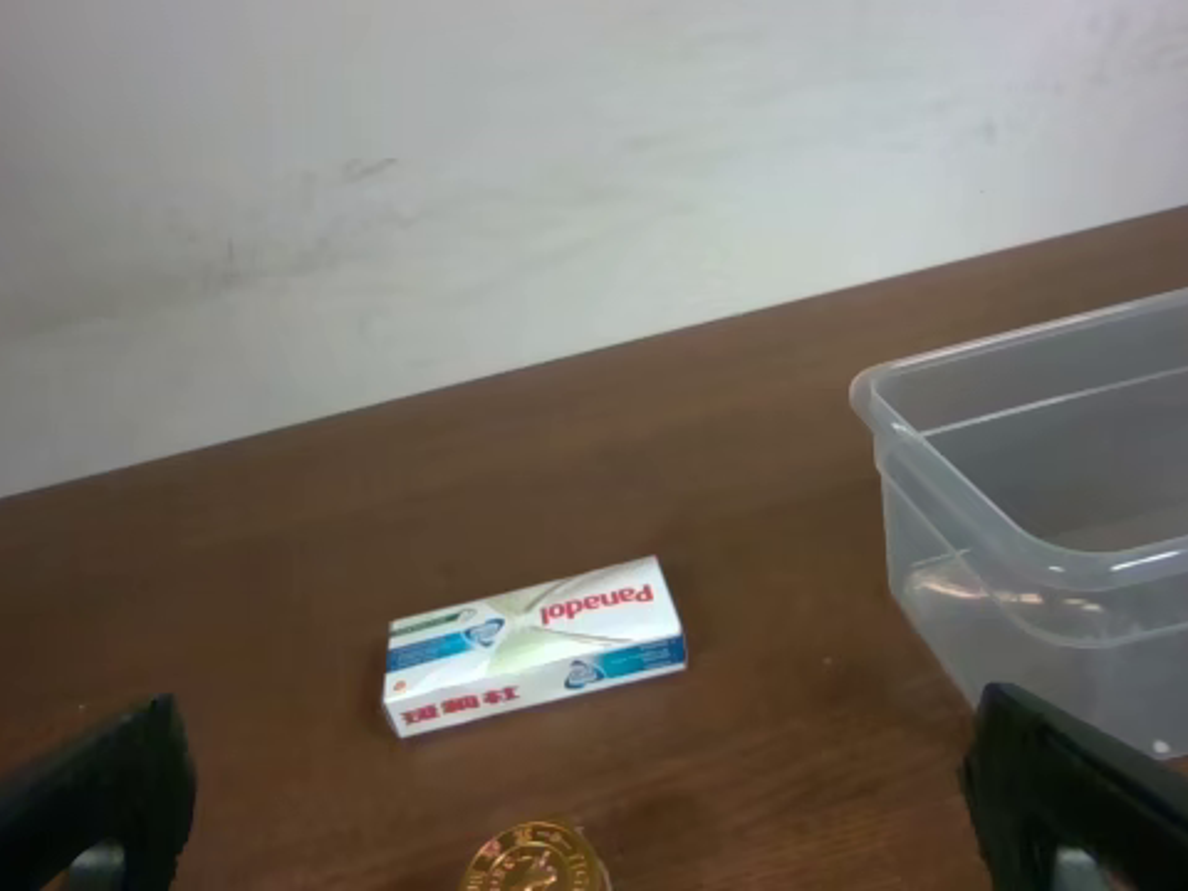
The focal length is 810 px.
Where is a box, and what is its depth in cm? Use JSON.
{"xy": [575, 634], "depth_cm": 32.6}
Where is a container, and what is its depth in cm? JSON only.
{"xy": [1124, 449], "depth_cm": 33.2}
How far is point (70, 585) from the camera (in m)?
0.497
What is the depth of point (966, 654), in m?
0.288
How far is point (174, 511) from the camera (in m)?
0.555
